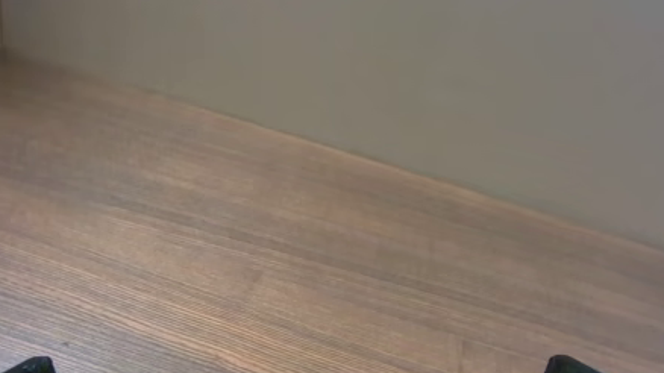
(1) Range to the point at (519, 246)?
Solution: 0.535 m
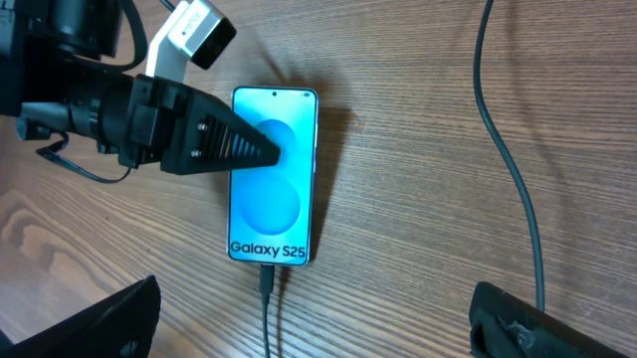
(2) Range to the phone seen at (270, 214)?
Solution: 0.263 m
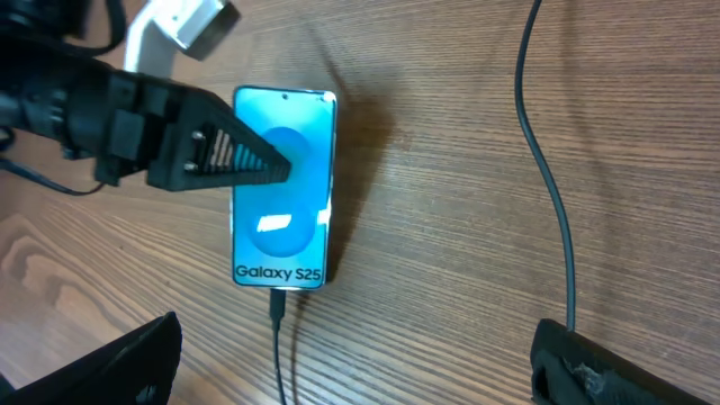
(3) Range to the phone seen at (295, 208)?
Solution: 0.258 m
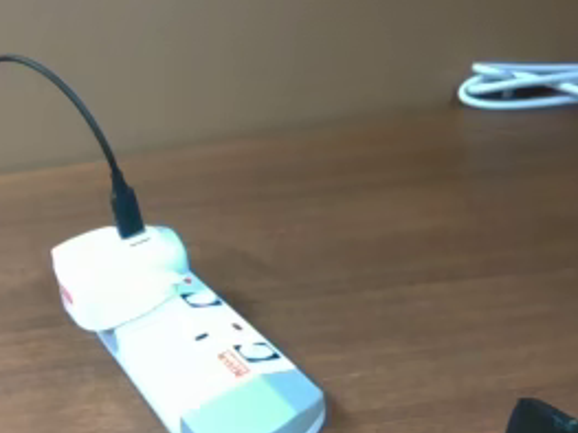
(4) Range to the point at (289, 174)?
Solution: 0.572 m
